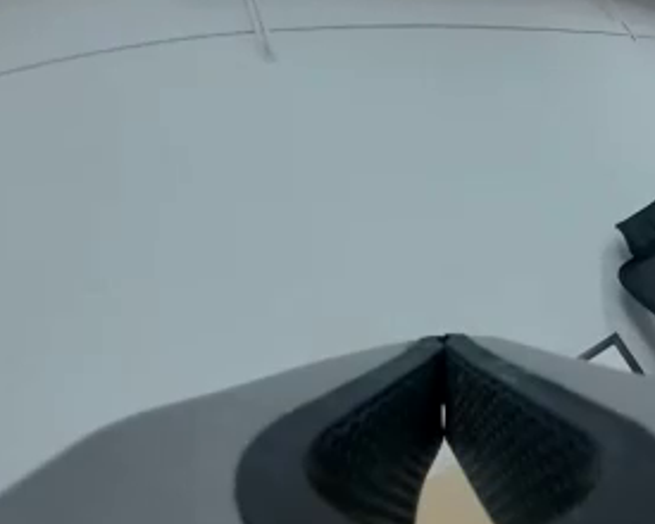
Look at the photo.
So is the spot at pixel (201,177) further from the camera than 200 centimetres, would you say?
No
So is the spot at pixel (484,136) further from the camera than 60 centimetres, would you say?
Yes
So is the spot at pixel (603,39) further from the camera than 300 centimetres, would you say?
No
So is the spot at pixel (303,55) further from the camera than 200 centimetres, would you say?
No
